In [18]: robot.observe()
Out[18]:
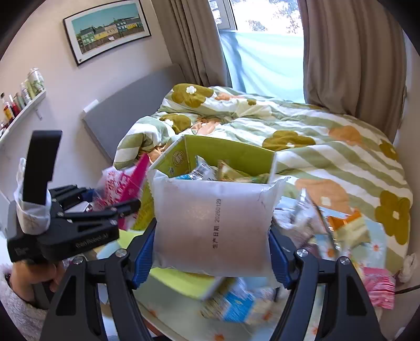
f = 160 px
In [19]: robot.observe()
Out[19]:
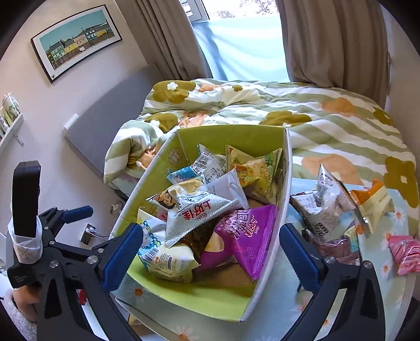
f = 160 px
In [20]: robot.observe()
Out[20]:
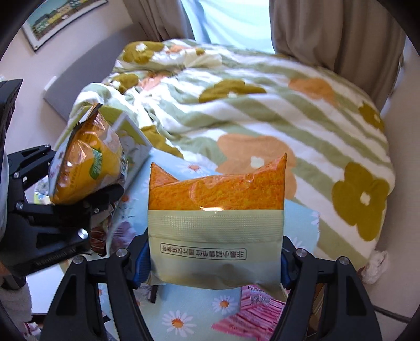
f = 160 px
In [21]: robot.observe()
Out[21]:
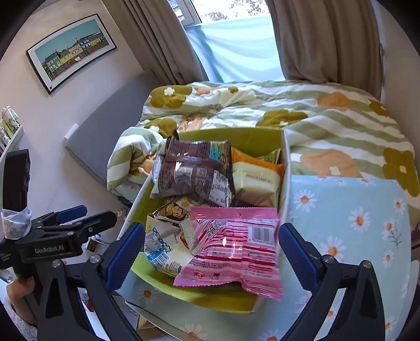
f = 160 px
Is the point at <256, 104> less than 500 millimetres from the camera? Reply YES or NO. NO
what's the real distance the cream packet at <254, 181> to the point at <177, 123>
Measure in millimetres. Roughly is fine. 962
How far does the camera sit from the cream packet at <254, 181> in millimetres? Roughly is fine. 246
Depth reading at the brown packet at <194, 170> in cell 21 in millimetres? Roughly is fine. 229
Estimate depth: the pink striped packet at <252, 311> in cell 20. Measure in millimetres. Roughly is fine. 168
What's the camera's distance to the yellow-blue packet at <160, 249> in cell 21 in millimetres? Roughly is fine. 219
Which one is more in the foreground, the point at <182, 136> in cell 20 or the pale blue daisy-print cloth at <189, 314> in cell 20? pale blue daisy-print cloth at <189, 314> in cell 20
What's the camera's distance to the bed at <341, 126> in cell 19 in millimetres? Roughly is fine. 592
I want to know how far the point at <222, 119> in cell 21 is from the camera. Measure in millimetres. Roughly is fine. 975
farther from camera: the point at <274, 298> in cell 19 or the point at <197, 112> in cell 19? point at <197, 112> in cell 19
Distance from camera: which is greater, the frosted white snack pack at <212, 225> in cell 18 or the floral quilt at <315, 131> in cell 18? floral quilt
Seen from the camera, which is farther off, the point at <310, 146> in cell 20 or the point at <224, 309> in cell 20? point at <310, 146> in cell 20
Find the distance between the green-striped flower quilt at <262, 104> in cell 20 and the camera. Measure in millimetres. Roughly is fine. 579
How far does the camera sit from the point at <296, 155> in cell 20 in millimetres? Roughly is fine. 523
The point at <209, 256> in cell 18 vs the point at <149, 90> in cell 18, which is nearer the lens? point at <209, 256> in cell 18
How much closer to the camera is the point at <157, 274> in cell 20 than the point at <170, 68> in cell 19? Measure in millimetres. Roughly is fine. 1251
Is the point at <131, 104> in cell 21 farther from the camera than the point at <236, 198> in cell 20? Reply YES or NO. YES
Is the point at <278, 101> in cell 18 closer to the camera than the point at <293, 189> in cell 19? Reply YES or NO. NO
